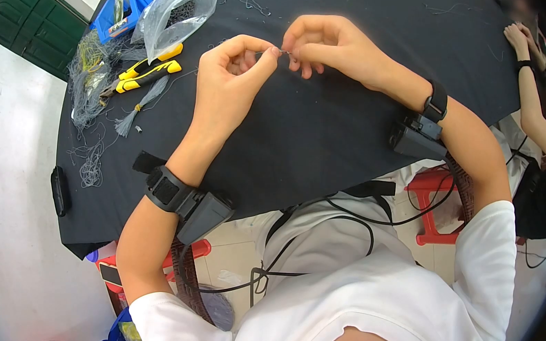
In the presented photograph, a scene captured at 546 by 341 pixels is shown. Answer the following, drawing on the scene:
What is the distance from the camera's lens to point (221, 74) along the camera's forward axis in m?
0.17

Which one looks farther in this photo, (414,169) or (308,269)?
(414,169)

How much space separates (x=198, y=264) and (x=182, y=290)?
796mm

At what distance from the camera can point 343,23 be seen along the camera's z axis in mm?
159

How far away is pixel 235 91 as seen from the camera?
0.17 m

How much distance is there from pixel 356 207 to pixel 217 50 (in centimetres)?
34.7

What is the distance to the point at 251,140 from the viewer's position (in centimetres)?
23.8

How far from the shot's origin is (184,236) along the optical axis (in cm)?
20.3

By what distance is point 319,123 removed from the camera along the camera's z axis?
0.23 metres

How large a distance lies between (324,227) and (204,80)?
0.30 metres

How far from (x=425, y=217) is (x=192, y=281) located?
3.046ft

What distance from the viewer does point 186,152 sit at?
0.583ft

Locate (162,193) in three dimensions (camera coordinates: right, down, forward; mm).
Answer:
(-103, 23, 178)

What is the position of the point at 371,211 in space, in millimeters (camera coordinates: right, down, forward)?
(192, 80, 375)

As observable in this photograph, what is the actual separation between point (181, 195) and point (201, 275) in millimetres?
1001

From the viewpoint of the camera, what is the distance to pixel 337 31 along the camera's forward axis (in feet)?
0.55

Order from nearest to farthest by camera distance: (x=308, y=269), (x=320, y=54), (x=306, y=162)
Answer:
1. (x=320, y=54)
2. (x=306, y=162)
3. (x=308, y=269)

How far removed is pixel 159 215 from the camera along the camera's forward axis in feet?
0.61

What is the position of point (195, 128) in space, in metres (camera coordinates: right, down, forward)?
(-0.068, -0.037, 0.175)

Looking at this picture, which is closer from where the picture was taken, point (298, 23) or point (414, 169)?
point (298, 23)

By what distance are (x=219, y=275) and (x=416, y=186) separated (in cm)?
104.3

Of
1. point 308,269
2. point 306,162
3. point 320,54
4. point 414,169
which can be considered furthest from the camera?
point 414,169
